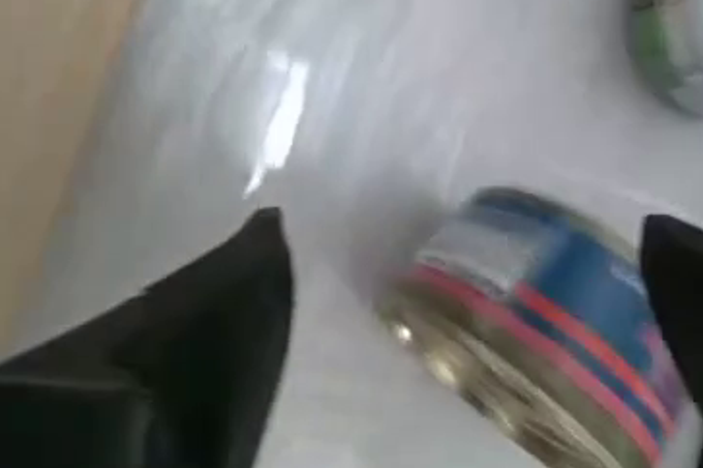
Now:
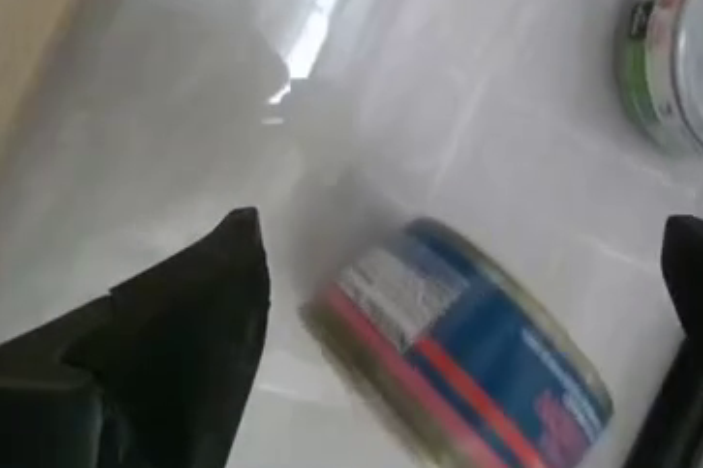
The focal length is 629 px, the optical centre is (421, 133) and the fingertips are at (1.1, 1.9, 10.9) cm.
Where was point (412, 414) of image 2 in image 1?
[515, 353]
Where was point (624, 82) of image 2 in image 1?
[639, 52]
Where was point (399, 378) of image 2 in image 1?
[499, 325]
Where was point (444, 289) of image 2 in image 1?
[527, 241]
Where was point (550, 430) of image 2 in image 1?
[650, 352]
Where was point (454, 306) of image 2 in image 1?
[540, 253]
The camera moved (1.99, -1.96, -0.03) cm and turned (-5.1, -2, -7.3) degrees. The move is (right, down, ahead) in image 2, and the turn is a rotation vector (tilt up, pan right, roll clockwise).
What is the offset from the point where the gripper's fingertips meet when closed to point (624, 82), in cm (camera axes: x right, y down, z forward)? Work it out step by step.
Same point in image 1: (639, 52)
Lens distortion: small
Without the rotation = (639, 52) rotated by (5.1, 2, 7.3) degrees = (679, 24)
Disparity in y = 24 - 82 = -58 px
Pixels from centre = 24 - 133 = -109 px
Depth = (focal length * move down - pixels from centre * move ahead) / disparity = (629 * (-1.96) - (-109) * (-0.03)) / (-58) = (-1232.84 - 3.27) / (-58) = -1236.11 / (-58) = 21.3 cm
Right of the camera = (x - centre x) * depth / focal length = (624 - 421) * 21.3 / 629 = 6.9 cm
Down from the camera = (y - centre y) * depth / focal length = (82 - 133) * 21.3 / 629 = -1.7 cm
Offset = (right, down, depth) - fingertips = (6.9, -1.7, 21.3) - (1.1, 1.9, 10.9) = (5.8, -3.6, 10.4) cm
Would closing now pinch that exact spot? no
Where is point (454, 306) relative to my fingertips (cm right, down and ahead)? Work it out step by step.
Same point in image 1: (540, 253)
Lens distortion: small
Without the rotation = (540, 253) rotated by (5.1, 2, 7.3) degrees = (548, 212)
Disparity in x = 548 - 454 = 94 px
Pixels from centre = 548 - 421 = 127 px
Depth = (focal length * move right - pixels from centre * move ahead) / disparity = (629 * 1.99 - 127 * (-0.03)) / 94 = (1251.71 - (-3.81)) / 94 = 1255.52 / 94 = 13.4 cm
Right of the camera = (x - centre x) * depth / focal length = (454 - 421) * 13.4 / 629 = 0.7 cm
Down from the camera = (y - centre y) * depth / focal length = (306 - 133) * 13.4 / 629 = 3.7 cm
Offset = (right, down, depth) - fingertips = (0.7, 3.7, 13.4) - (1.1, 1.9, 10.9) = (-0.4, 1.8, 2.5) cm
Would closing now pinch that exact spot? no
